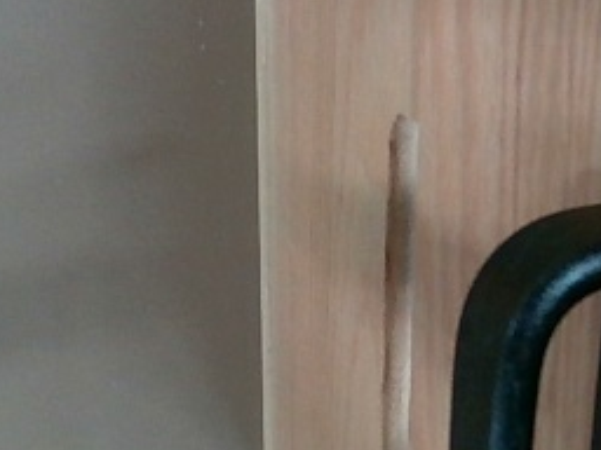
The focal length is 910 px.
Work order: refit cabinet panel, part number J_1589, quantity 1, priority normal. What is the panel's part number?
J_1589

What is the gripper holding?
Nothing visible

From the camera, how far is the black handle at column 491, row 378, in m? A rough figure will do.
0.13 metres or so.

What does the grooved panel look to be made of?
It seems to be made of wood or a wood-like material.

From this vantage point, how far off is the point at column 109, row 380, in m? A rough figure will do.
The depth is 0.40 metres.

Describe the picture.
A close-up of a light wood-grain panel with a long vertical groove, a curved glossy black bar at the lower right and a plain grey area on the left.

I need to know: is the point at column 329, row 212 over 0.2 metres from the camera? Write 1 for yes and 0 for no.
1

